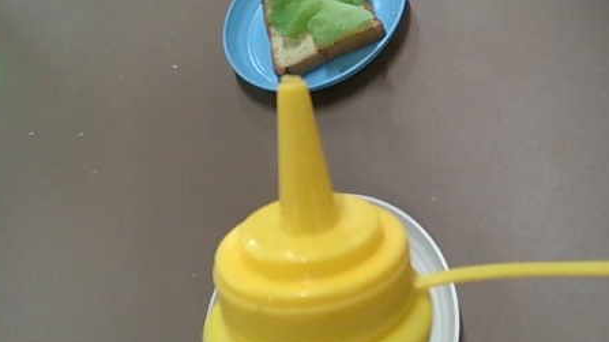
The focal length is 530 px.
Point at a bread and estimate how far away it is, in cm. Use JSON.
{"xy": [293, 55], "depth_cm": 52.3}
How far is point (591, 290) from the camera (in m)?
0.365
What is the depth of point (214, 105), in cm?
55.3
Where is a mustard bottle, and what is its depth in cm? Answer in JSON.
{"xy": [318, 324], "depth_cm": 9.0}
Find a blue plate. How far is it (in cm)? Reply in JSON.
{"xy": [245, 38], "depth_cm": 56.0}
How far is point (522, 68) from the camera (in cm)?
46.5
